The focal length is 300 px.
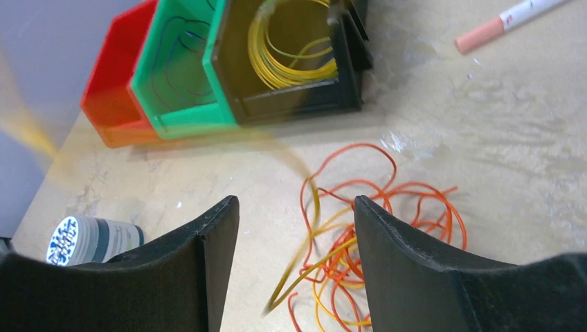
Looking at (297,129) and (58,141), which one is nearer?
(297,129)

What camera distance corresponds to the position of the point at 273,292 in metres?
0.246

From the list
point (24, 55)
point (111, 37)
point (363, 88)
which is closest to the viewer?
point (363, 88)

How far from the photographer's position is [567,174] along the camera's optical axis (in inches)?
6.80

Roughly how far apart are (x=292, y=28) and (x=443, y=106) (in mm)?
165

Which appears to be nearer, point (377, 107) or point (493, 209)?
point (493, 209)

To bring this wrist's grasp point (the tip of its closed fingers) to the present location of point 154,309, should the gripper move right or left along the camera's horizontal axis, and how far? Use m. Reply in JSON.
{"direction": "left", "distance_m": 0.029}

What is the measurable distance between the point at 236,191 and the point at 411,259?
0.247m

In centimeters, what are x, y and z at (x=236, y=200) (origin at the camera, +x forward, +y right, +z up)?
(13.9, -2.9, -1.4)

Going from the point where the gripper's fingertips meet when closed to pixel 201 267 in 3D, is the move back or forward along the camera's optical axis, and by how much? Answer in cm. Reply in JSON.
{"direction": "back", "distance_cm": 5.8}

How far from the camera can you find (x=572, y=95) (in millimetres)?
184

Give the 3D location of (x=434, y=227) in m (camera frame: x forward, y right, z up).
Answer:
(0.200, 0.090, -0.038)

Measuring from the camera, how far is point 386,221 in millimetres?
105

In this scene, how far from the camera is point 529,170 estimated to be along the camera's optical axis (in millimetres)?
183

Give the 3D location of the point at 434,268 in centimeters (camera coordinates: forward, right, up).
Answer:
(6.2, 2.8, -2.0)

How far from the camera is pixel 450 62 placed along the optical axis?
0.231 meters

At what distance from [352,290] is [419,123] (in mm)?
133

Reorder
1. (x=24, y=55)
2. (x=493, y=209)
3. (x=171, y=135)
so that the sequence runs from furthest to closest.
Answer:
(x=24, y=55) → (x=171, y=135) → (x=493, y=209)

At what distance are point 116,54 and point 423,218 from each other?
0.447 m

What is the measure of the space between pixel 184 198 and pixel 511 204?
305 millimetres

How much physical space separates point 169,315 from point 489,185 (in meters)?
0.197

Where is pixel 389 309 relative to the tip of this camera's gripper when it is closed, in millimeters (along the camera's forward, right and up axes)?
(-58, 29, -27)

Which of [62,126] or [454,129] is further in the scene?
[62,126]

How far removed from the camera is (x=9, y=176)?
562mm

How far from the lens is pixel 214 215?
11.3cm

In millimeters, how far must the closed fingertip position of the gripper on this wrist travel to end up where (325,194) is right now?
103

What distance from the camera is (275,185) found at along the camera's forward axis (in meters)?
0.280
